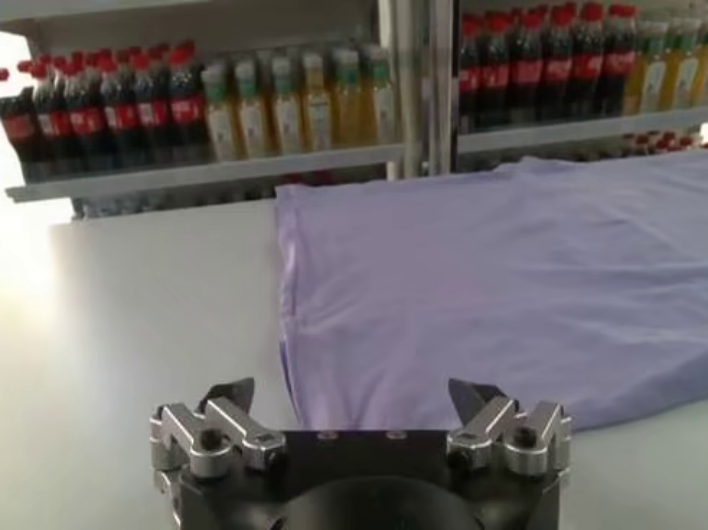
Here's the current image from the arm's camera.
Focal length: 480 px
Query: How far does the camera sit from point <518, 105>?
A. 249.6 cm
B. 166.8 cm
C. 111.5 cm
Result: C
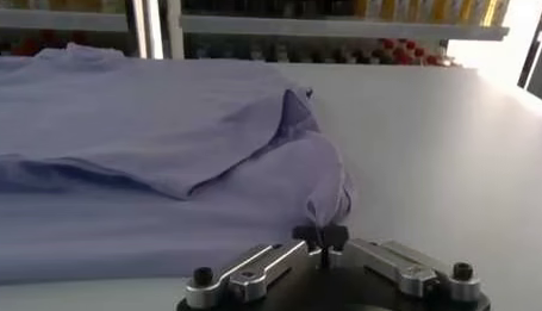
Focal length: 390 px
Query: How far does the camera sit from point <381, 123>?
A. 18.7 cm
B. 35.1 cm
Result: B
